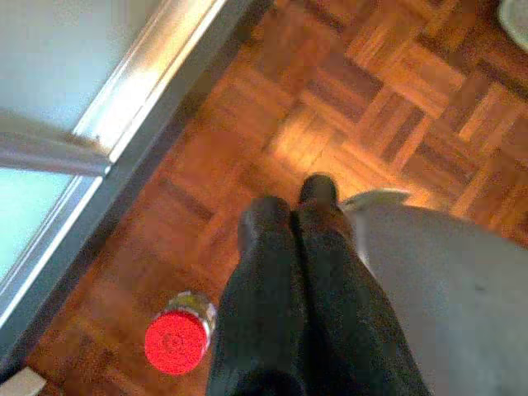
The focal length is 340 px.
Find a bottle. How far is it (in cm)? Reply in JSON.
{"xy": [176, 337], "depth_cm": 48.8}
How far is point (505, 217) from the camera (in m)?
0.619
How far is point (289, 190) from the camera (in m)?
0.619
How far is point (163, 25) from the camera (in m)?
0.538
